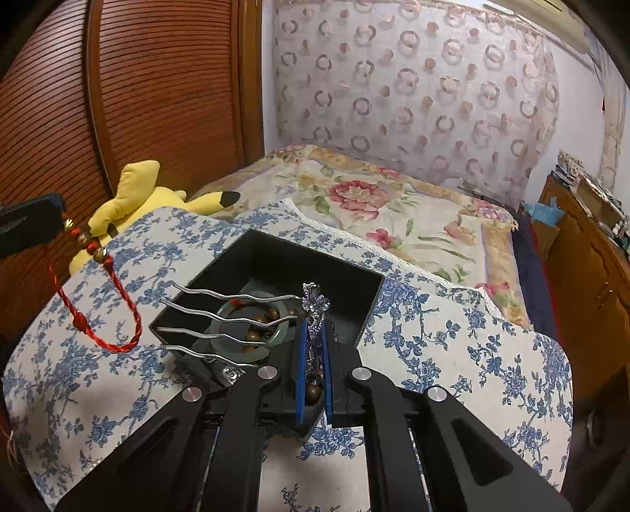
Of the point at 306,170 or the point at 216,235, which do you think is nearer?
the point at 216,235

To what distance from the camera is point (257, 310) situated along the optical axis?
215mm

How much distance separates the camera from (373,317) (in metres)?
0.218

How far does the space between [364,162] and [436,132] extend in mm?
808

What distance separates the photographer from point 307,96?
1.652 meters

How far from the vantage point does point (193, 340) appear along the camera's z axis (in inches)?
7.32

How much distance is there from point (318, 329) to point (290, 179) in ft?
3.272

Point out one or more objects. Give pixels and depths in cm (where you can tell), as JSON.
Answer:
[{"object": "pale green bangle", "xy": [282, 333]}, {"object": "black open box", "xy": [347, 284], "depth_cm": 19.3}, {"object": "silver hair comb", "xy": [315, 305], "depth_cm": 12.8}, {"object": "red cord bracelet", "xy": [100, 303]}, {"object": "yellow plush toy", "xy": [146, 193], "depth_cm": 49.9}]

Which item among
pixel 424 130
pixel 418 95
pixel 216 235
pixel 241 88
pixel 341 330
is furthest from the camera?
pixel 424 130

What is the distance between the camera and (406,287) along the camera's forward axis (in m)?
0.242

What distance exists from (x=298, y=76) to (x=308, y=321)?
213.4 cm

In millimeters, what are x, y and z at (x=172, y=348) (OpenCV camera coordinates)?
(-91, 53, 130)

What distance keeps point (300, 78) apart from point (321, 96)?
0.803ft

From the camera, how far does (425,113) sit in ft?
4.543

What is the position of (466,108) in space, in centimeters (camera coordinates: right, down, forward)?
(108.9, -112.7, 120.4)

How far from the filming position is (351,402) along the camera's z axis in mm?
70

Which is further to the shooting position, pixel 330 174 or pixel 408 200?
pixel 330 174

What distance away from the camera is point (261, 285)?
0.239 m
